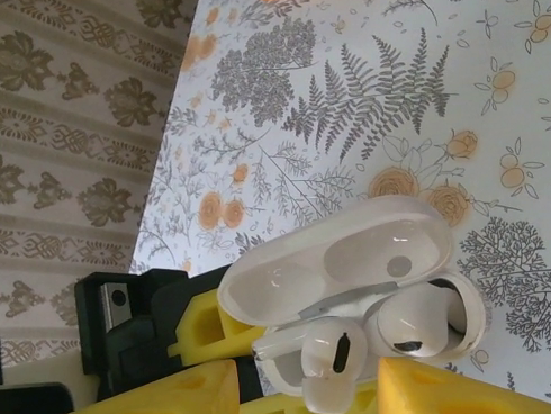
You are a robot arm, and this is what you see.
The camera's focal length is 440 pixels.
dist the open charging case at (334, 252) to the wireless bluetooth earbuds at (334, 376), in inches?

1.2 inches.

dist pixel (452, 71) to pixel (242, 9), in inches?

11.2 inches.

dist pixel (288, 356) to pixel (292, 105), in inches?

12.0 inches.

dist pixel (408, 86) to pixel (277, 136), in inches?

5.3 inches.

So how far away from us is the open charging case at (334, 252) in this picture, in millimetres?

99 millimetres.

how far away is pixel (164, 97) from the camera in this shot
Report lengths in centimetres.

64.5 centimetres.

